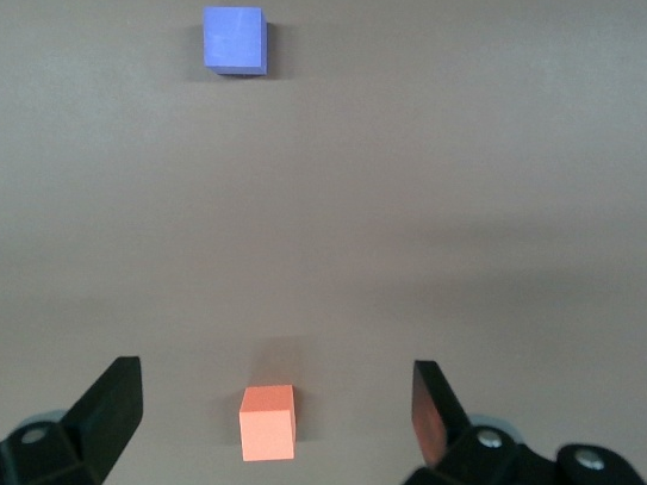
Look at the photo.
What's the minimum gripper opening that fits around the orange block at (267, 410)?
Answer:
6.5 cm.
